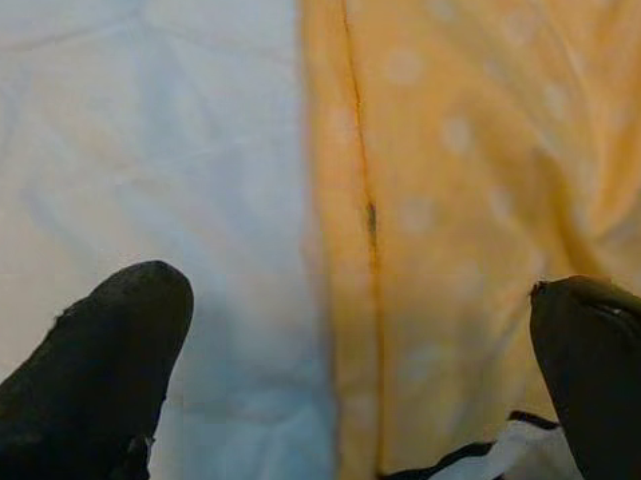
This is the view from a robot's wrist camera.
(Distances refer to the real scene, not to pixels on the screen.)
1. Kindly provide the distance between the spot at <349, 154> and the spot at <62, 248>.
Just about 8.6 cm.
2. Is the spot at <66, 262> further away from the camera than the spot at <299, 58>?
No
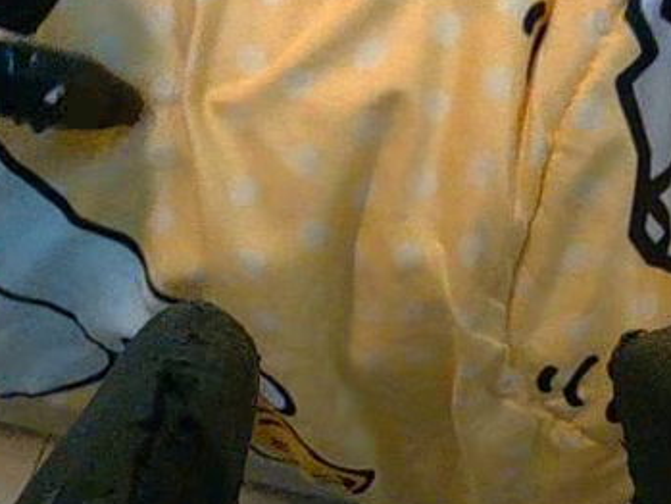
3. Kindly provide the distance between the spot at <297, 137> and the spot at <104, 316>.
Just about 14.0 cm.
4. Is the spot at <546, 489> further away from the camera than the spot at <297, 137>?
Yes
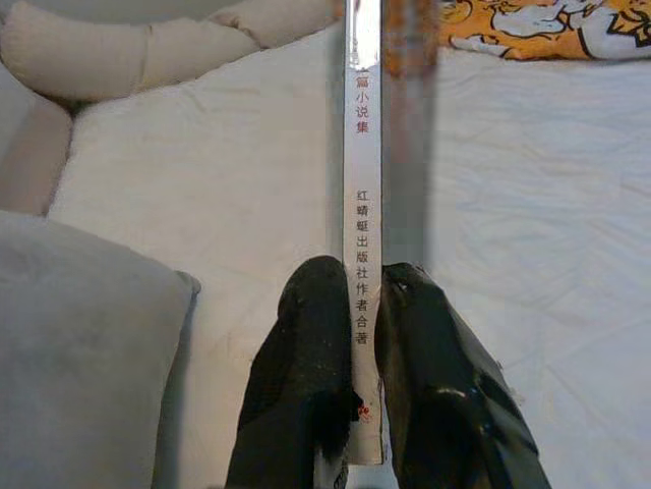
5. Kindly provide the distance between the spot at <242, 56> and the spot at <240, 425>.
Just about 105.3 cm.
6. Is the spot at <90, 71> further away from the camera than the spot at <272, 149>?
Yes
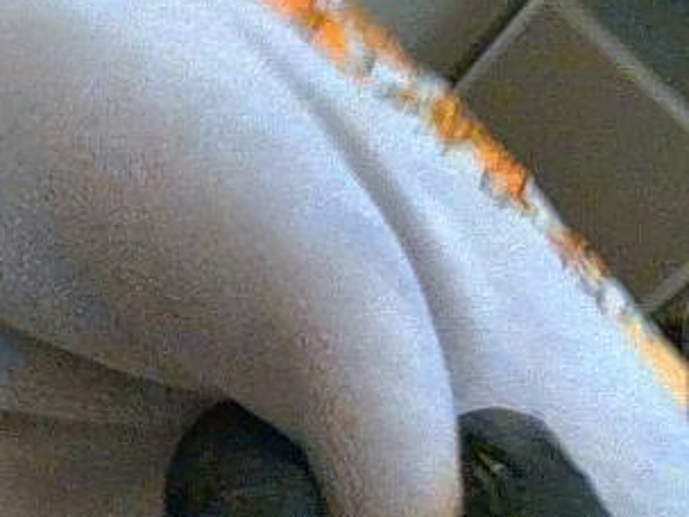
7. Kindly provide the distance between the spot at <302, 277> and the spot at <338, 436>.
Just about 1.4 cm.
